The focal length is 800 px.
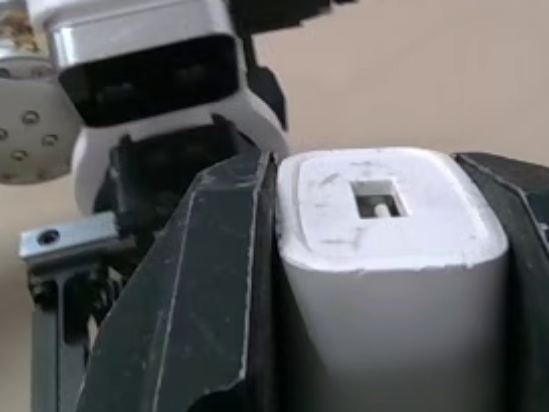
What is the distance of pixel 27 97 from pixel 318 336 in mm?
222

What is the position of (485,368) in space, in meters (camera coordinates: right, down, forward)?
(0.020, 0.015, 0.075)

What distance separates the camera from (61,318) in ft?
0.700

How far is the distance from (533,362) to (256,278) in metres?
0.025

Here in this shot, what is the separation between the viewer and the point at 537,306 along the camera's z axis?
6.9 cm

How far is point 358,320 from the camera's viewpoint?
0.238ft

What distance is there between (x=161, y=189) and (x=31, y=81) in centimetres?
8.4

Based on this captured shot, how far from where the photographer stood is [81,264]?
21.6 cm

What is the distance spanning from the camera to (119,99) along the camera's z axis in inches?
7.90

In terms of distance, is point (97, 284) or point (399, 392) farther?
point (97, 284)

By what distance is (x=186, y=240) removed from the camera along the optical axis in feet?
0.240

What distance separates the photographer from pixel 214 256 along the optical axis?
0.232 feet

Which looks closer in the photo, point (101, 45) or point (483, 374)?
point (483, 374)

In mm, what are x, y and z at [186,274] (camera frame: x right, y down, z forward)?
(-7, 6, 69)

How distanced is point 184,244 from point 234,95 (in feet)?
0.504

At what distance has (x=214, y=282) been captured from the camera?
0.068 m

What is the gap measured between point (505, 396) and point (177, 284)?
0.110 feet

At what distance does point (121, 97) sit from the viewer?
200 millimetres

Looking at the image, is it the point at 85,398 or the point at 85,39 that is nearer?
the point at 85,398

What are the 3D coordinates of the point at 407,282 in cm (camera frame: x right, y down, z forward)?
(1.2, 0.7, 7.1)
